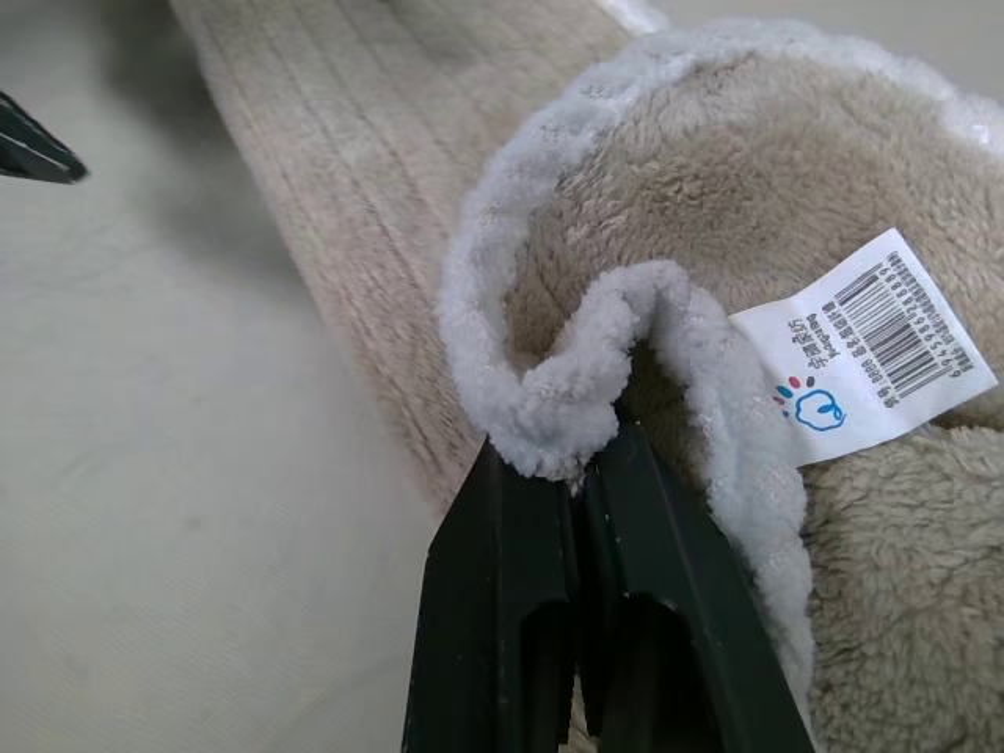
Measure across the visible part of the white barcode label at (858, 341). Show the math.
Physical size ~ 2.7 cm
Opposite edges: (824, 275), (906, 432)
Size in pixels = sqrt((906 - 824)**2 + (432 - 275)**2) = 177 px
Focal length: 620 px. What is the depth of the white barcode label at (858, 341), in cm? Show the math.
Distance = focal length * physical size / size in pixels = 620 * 2.7 / 177 = 9.5 cm
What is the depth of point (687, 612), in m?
0.057
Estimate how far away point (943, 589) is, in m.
0.075
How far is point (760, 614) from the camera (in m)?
0.065
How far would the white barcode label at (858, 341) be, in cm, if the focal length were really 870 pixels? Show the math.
Distance = focal length * physical size / size in pixels = 870 * 2.7 / 177 = 13.3 cm
